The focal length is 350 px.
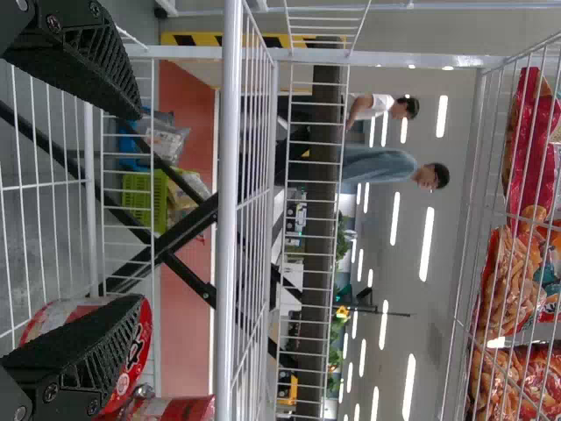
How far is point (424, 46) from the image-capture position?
4.503 feet

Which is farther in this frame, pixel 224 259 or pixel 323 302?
pixel 323 302

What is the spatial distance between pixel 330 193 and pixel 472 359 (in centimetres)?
27.2

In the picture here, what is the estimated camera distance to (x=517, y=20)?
1.325 meters

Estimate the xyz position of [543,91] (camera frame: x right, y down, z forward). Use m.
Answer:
(0.256, -0.112, 0.332)

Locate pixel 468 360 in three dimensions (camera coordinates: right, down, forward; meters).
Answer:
(0.234, 0.190, 0.423)

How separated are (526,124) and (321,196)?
0.250 meters

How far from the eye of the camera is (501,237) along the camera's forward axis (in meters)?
0.374

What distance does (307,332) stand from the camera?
20.63 inches

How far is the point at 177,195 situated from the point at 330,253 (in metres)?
0.881

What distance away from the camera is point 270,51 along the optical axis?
1.491 feet

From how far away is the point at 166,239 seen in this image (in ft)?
2.243

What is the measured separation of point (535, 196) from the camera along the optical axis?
0.352 metres

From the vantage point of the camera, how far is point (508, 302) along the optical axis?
0.384m

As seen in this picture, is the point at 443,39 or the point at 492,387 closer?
the point at 492,387

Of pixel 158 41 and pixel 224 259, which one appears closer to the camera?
pixel 224 259

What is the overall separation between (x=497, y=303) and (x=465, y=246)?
0.100 metres

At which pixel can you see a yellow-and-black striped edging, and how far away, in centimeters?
(197, 39), 147.0 centimeters
